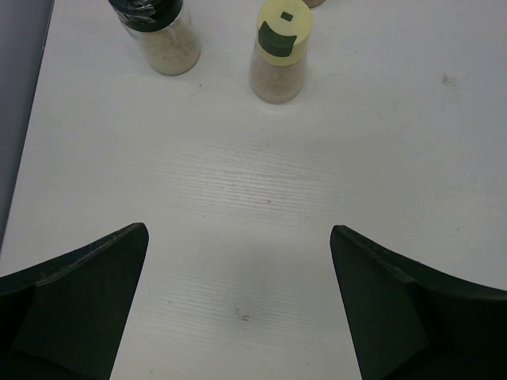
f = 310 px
Operator: how far from the pale-yellow-capped jar at 283,20 are the gripper tips right now
A rough figure will do. Reply in plain English.
Robot: 194 mm.
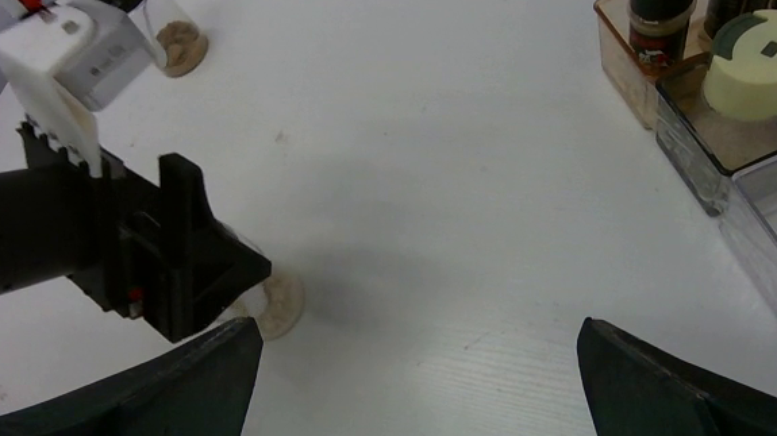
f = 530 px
Operator: how far from the pale yellow cap at 764,51 are the gripper tips right now
A rough figure will do. Reply in plain English.
Robot: 242 mm.
